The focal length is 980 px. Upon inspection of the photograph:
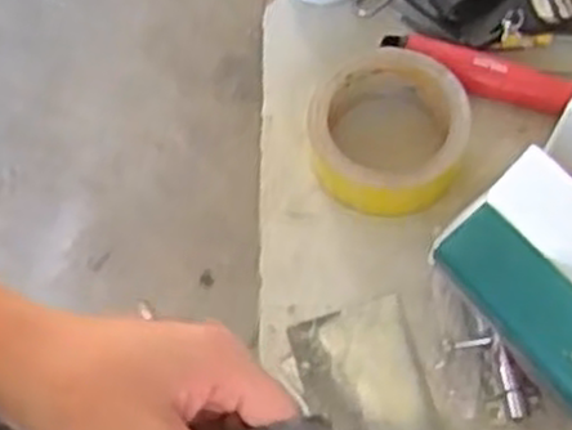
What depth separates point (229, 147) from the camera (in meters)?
1.48

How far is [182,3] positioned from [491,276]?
3.922ft

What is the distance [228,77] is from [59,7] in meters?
0.29

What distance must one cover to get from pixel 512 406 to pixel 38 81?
113.6 centimetres

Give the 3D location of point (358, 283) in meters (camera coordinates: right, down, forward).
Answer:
(0.047, 0.044, 0.637)

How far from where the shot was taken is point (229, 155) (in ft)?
4.85

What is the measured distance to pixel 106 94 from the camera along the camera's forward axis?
153.6 centimetres

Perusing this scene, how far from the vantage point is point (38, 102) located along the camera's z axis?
154.1 cm

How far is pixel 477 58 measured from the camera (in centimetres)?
66.6

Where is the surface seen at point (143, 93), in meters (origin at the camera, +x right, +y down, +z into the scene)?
(-0.220, -0.189, 1.526)

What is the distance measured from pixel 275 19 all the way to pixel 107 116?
2.819 ft

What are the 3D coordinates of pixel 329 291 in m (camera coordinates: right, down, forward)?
(0.028, 0.049, 0.636)

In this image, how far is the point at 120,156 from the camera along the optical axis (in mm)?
1494

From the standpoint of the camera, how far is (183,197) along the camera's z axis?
146.0 centimetres

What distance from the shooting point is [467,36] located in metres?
0.68

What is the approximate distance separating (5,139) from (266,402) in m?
1.17

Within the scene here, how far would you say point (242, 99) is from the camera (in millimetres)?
1509

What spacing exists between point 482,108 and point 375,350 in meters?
0.19
